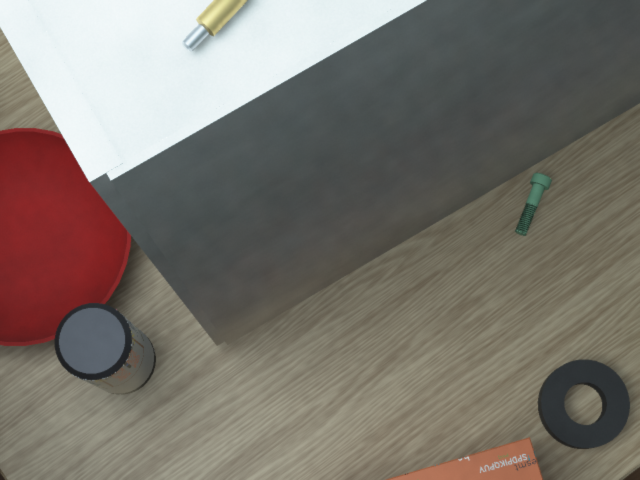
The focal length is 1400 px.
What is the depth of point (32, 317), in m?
1.075
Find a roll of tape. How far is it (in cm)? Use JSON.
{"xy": [607, 393], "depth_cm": 105.1}
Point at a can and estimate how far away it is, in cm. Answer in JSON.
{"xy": [104, 349], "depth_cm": 94.7}
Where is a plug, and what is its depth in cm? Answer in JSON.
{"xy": [212, 21], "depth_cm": 53.5}
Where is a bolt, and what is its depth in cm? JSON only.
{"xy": [532, 201], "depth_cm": 108.6}
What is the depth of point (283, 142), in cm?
62.2
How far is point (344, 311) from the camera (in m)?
1.084
